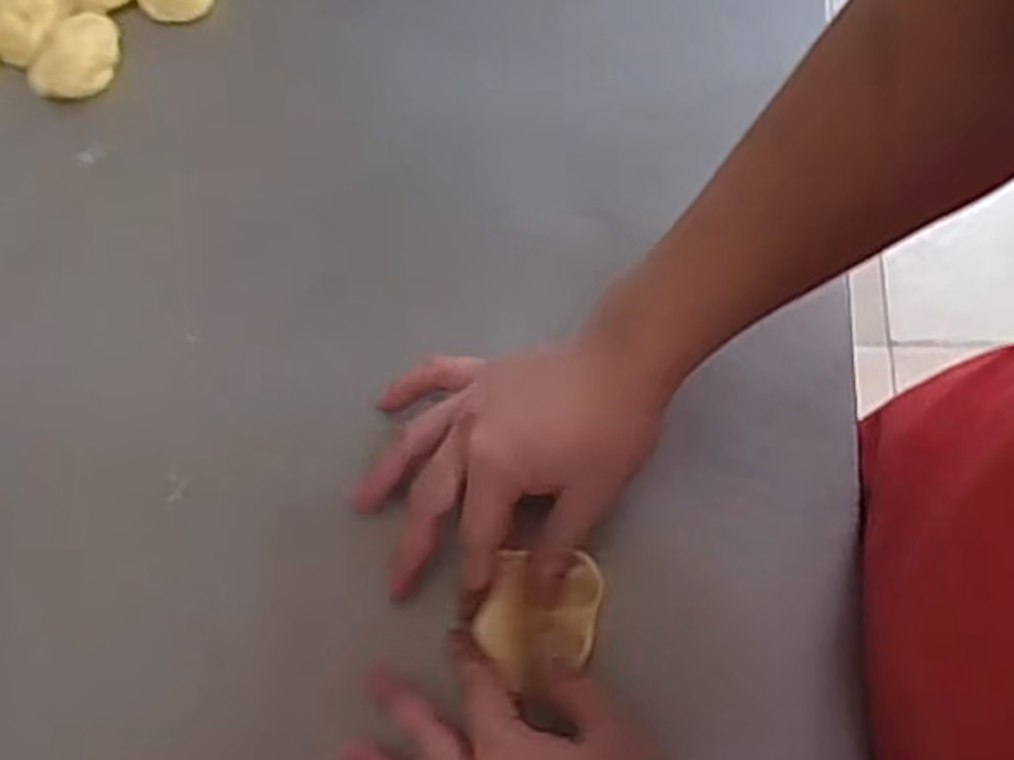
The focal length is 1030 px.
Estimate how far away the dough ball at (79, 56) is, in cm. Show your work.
Opposite edges: (27, 69), (116, 69)
Physical size ≈ 5.4 cm
Size in pixels = 116 - 27 = 89 px
Depth = focal length · physical size / size in pixels = 1030 · 5.4 / 89 = 62.5 cm
